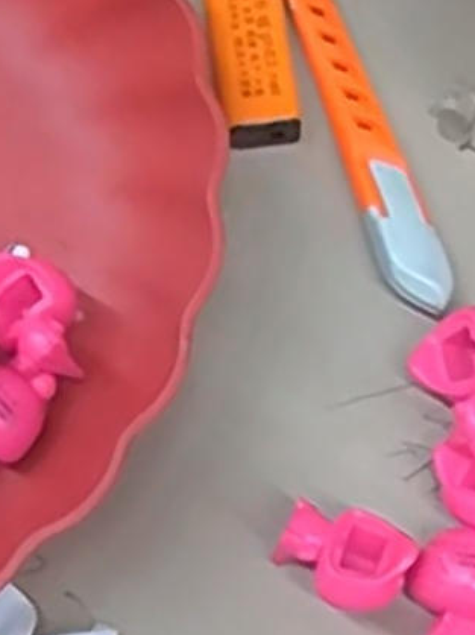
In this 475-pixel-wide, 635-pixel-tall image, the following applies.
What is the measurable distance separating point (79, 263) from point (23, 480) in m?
0.064

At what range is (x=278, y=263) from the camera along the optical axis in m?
0.352

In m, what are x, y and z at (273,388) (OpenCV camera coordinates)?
(0.010, 0.020, 0.331)

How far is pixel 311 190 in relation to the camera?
0.357 m

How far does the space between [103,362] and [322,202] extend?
8.1 cm

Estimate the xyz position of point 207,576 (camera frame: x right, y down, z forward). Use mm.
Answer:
(-8, 68, 314)

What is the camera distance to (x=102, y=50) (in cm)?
34.5

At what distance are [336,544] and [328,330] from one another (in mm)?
68

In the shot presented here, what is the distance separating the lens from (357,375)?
334mm

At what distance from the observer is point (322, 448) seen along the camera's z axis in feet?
1.066

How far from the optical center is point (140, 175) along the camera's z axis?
33.3 cm

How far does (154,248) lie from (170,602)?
9.3cm

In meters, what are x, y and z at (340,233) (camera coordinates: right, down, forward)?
(0.030, -0.025, 0.353)

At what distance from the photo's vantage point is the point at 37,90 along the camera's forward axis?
0.357 m

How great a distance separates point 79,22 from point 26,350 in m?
0.099

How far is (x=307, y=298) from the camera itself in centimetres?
34.6

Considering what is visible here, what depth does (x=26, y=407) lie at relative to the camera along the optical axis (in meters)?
0.313
